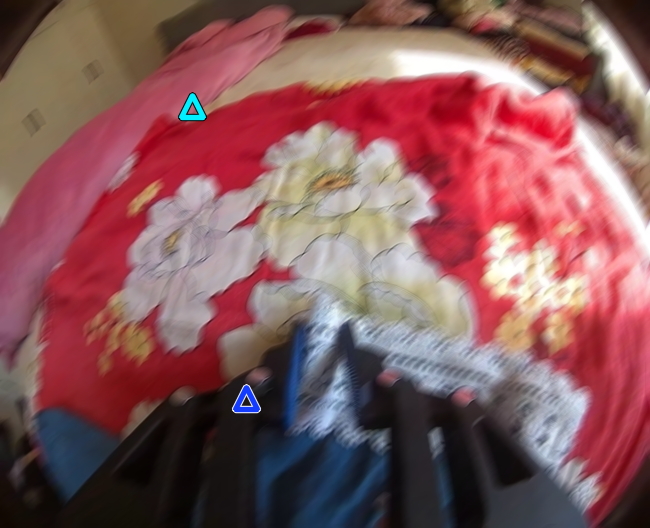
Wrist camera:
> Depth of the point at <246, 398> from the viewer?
Maybe 66 mm.
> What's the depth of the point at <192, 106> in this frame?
It's about 444 mm away.
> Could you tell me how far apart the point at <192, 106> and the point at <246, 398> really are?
Around 637 mm.
